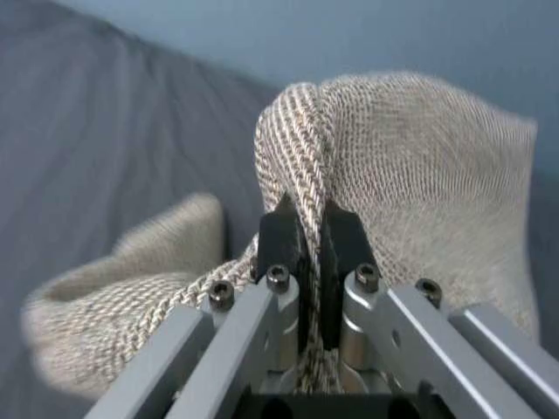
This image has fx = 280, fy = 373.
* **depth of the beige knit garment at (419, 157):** 19 centimetres
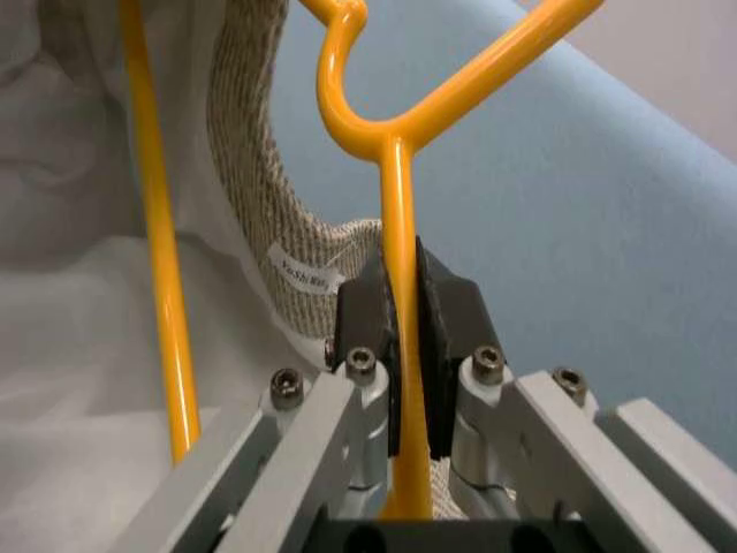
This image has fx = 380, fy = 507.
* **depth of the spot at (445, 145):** 52 centimetres
